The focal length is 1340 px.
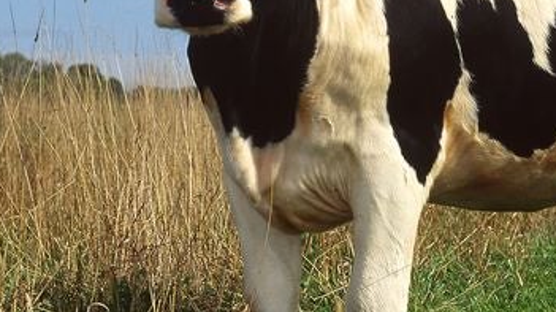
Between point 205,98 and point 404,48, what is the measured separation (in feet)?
2.84

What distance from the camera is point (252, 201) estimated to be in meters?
5.27

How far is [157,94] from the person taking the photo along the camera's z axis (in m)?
9.65

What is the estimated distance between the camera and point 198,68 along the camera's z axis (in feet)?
17.4

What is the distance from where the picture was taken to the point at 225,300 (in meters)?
6.87

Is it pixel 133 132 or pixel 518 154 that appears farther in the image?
pixel 133 132

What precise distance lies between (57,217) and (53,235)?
0.50 ft

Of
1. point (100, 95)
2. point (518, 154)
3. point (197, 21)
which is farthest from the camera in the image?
point (100, 95)

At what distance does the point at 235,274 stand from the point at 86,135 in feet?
5.93

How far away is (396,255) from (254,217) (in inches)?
25.8

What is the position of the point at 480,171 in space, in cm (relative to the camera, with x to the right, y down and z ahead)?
(84, 6, 557)

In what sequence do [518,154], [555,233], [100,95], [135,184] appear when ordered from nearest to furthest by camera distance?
[518,154]
[135,184]
[100,95]
[555,233]

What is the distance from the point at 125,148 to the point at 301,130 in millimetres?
3416

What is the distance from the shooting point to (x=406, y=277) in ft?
16.6

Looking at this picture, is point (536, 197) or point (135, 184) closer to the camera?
point (536, 197)

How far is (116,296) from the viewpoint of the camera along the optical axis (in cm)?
631

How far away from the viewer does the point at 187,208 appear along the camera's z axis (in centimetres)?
744

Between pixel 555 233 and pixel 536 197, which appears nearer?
pixel 536 197

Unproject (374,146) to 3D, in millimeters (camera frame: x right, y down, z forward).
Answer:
(357, -36, 4959)

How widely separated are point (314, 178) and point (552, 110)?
1153 mm

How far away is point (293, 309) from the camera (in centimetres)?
542

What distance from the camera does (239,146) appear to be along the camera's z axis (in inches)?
204

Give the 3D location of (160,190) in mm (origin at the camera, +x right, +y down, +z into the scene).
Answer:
(-619, 184, 7077)
